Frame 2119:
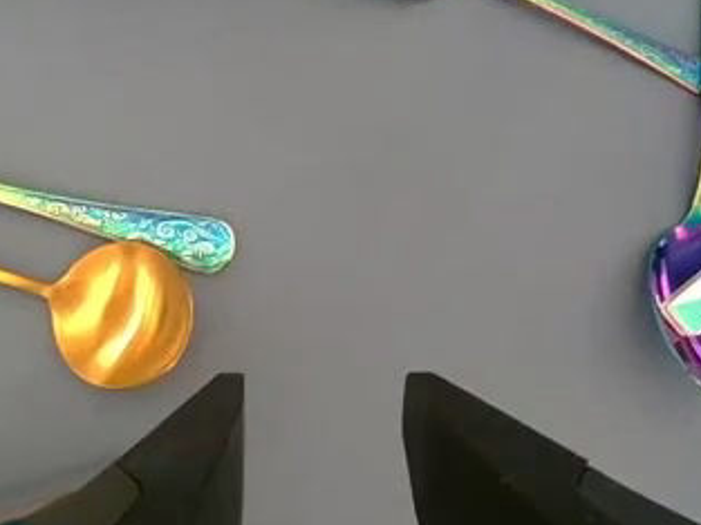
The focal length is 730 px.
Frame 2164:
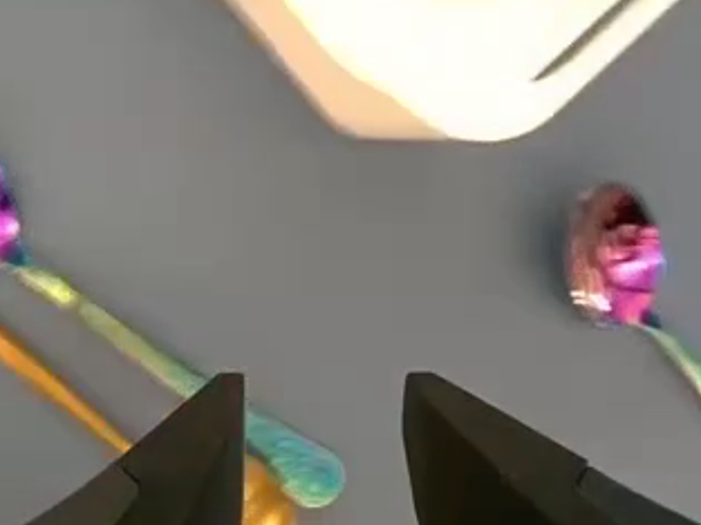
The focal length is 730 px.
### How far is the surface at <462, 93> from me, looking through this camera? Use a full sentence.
The picture puts the surface at <462, 93> at a depth of 7.8 in.

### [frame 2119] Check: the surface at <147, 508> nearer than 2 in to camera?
No

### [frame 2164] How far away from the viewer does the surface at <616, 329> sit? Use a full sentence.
The surface at <616, 329> has a depth from the camera of 11.7 in.

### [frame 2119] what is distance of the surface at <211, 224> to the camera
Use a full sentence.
Measured from the camera, the surface at <211, 224> is 10.0 in away.

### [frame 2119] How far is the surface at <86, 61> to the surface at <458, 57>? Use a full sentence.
The distance from the surface at <86, 61> to the surface at <458, 57> is 5.4 in.

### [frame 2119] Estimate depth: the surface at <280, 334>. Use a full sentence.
Measured from the camera, the surface at <280, 334> is 10.2 in away.

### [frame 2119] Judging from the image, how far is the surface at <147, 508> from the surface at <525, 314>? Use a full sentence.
The vector from the surface at <147, 508> to the surface at <525, 314> has a length of 9.2 in.

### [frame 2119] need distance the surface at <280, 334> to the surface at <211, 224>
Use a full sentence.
The surface at <280, 334> and the surface at <211, 224> sit about 1.8 in from each other.

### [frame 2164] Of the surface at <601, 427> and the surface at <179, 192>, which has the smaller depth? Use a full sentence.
For the surface at <601, 427> versus the surface at <179, 192>, closer to the camera is the surface at <179, 192>.

